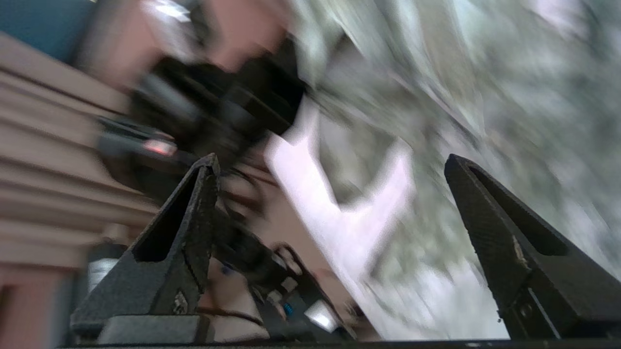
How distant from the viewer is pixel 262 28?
159.6cm
